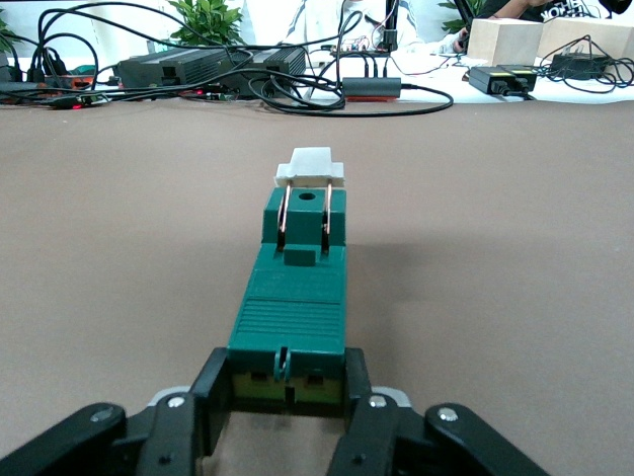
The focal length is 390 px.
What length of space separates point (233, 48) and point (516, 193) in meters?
0.64

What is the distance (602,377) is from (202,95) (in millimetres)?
634

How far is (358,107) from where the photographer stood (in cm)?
57.4

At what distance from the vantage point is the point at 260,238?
0.873ft

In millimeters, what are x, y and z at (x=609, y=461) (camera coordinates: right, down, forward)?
(101, 77, 134)

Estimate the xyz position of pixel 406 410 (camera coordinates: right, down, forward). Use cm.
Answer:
(2.8, 5.4, 12.2)

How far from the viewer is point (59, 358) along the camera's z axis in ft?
0.59

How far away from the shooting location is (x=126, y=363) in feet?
0.58

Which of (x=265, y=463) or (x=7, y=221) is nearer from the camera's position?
(x=265, y=463)

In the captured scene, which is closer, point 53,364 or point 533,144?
point 53,364

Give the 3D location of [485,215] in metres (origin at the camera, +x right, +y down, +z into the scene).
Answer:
(0.124, -0.017, 0.287)

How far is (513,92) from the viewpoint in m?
0.66

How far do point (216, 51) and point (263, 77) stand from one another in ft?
0.69

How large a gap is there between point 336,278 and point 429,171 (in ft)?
0.73

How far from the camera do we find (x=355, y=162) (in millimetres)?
383

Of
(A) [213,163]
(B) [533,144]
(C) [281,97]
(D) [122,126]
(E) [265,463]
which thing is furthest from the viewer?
(C) [281,97]

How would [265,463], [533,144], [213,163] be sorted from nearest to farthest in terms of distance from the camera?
[265,463]
[213,163]
[533,144]

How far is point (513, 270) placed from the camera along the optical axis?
0.747 ft

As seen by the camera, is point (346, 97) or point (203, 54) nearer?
point (346, 97)

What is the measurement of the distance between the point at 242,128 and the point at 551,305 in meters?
0.40

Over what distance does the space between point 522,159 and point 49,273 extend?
1.330ft

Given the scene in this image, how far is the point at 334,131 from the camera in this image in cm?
47.4

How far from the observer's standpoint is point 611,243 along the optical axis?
0.25m
